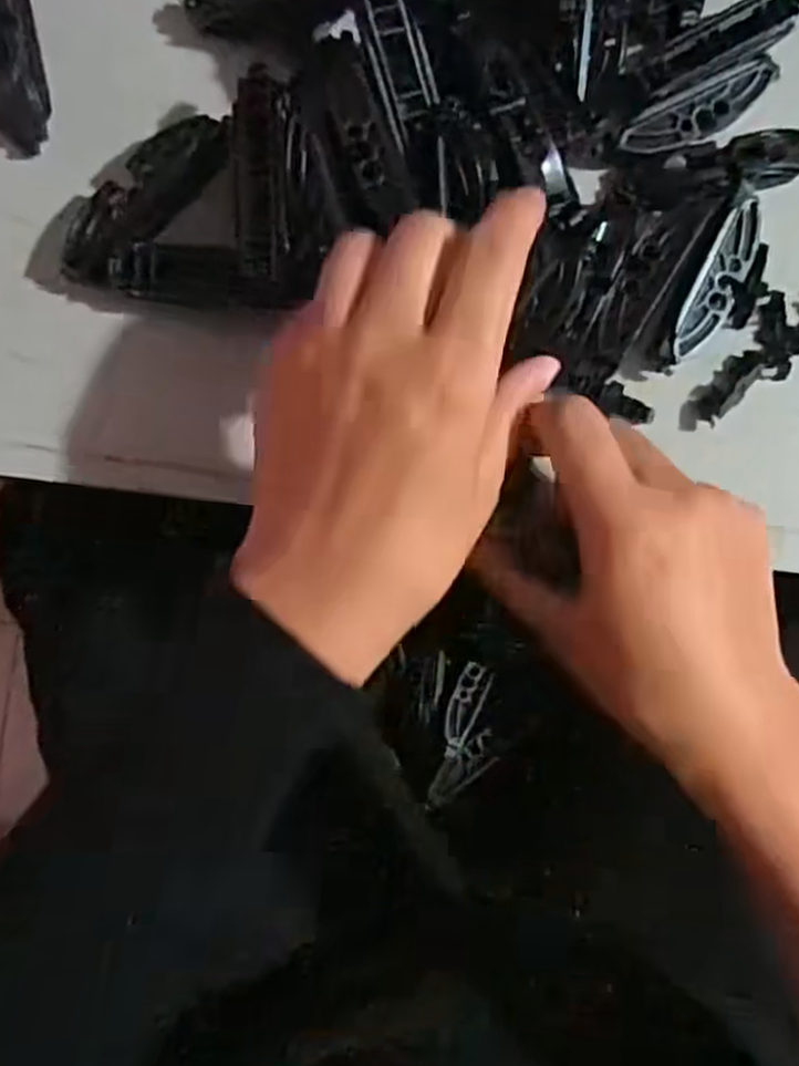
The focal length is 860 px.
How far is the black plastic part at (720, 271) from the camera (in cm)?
33.6
